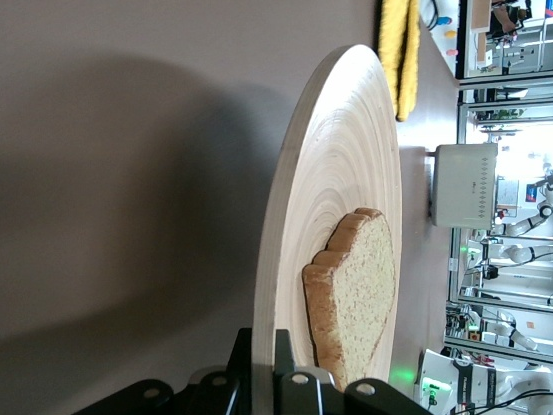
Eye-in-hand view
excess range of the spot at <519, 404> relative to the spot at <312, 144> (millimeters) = 802
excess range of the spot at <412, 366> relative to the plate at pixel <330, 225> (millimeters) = 763
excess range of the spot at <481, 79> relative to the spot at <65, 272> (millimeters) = 1441
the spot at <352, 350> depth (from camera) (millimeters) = 262
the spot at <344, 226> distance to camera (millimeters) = 286
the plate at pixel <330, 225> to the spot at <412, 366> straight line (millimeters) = 937
